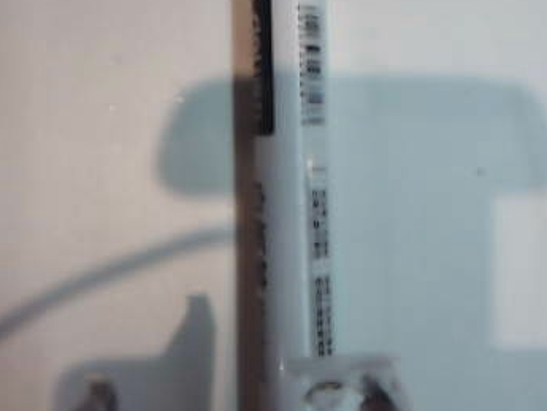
1. The black marker seen at (x=292, y=121): nearer than 160 millimetres to the end effector's fingertips? Return JSON.
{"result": true}
